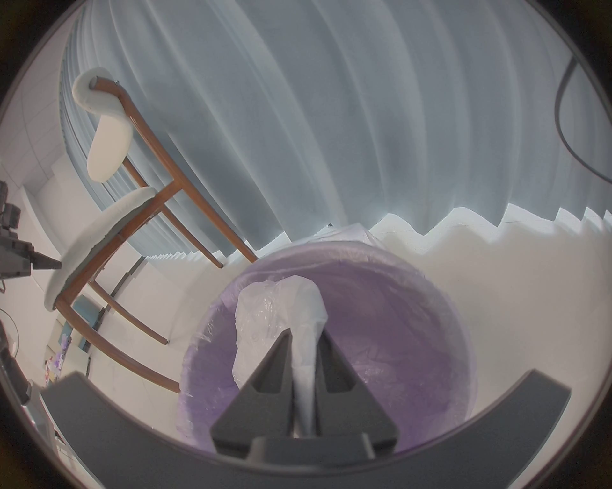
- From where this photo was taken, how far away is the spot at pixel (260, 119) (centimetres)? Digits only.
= 32.6
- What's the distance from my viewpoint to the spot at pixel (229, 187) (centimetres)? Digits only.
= 45.1
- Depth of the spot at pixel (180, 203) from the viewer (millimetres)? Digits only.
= 516
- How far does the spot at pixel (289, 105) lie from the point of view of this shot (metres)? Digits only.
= 0.271
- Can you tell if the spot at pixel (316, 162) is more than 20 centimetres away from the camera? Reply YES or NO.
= YES.
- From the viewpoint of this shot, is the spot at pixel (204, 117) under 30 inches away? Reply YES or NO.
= YES.
